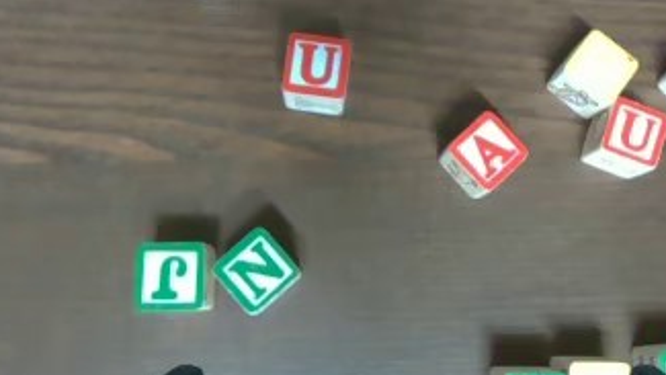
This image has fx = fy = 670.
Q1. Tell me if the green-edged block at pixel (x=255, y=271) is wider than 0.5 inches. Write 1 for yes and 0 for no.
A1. 1

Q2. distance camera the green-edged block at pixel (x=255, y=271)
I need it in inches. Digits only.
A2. 11.8

